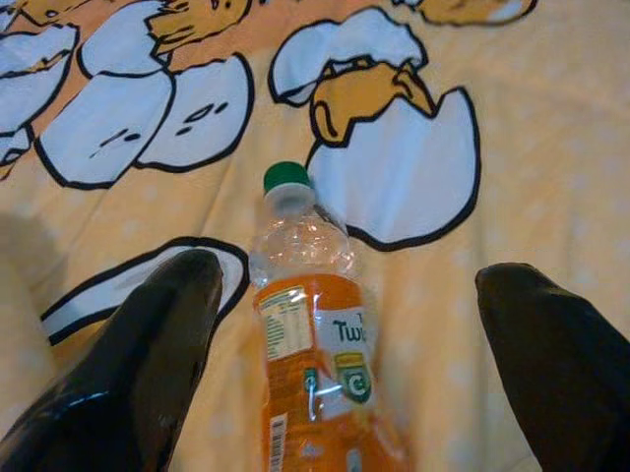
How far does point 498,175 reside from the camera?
0.24m

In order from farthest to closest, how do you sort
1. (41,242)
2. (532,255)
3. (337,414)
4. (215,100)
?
1. (215,100)
2. (41,242)
3. (532,255)
4. (337,414)

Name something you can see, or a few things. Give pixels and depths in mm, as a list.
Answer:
- plastic bottle [320,365]: 164 mm
- green cap [283,177]: 243 mm

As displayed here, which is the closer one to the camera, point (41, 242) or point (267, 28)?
point (41, 242)

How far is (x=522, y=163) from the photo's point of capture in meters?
0.24

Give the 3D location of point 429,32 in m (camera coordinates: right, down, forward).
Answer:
(0.092, -0.170, 0.329)

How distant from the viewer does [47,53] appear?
41.8 centimetres

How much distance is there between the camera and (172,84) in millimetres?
345

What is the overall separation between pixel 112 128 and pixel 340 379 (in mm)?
277

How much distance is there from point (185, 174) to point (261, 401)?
15.9 centimetres

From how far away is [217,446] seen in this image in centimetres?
17.4

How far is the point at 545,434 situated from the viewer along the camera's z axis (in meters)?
0.07

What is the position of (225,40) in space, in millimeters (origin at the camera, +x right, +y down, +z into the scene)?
(-85, -185, 372)

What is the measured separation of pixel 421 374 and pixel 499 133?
0.536ft

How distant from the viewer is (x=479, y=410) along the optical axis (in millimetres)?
172

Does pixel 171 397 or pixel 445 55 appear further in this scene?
pixel 445 55

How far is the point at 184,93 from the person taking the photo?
1.083ft

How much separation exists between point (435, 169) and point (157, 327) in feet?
0.69
